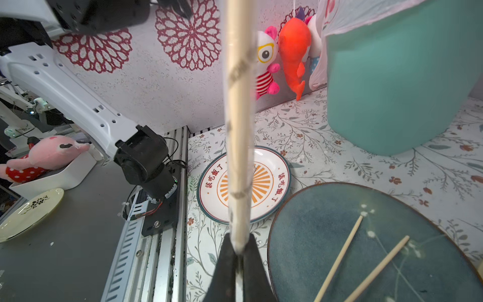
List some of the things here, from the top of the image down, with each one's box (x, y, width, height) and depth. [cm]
- mint green bin: [327, 0, 156, 155], 25.1 cm
- orange plush toy: [278, 17, 33, 84], 51.4 cm
- pink plush toy: [256, 26, 24, 74], 49.6 cm
- white plate: [197, 146, 94, 78], 35.8 cm
- white plastic tray: [9, 152, 88, 48], 51.5 cm
- dark teal plate: [268, 183, 215, 119], 25.6 cm

